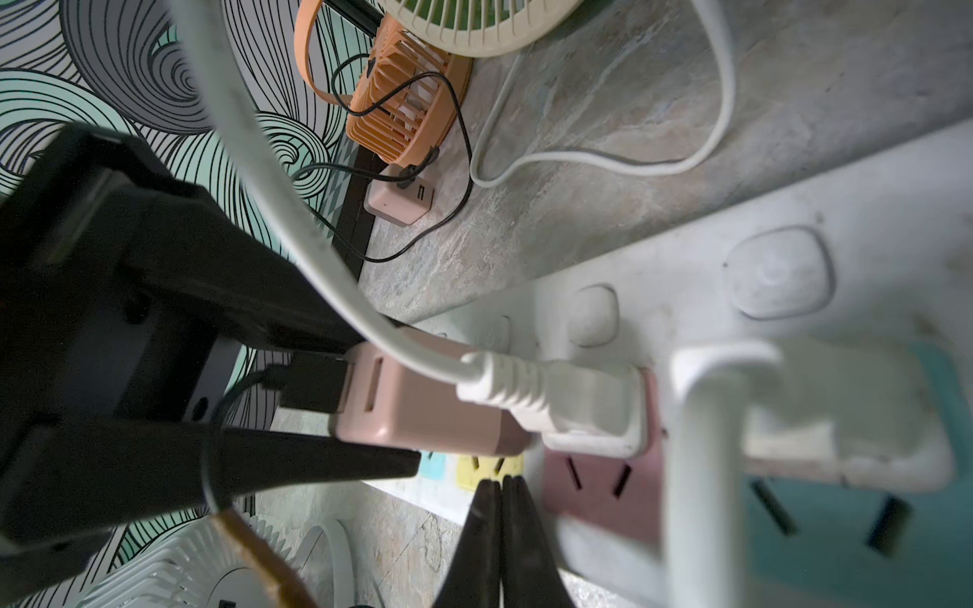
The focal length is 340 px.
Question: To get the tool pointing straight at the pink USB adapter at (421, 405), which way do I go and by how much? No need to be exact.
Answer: 2 cm to the left and 3 cm up

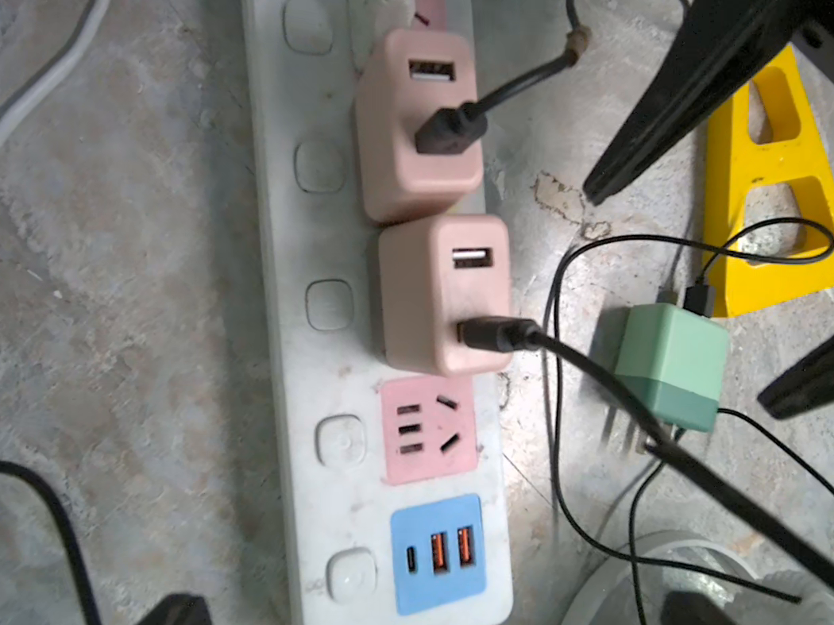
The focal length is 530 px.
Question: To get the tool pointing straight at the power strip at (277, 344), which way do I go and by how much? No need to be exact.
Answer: 5 cm to the left and 0 cm up

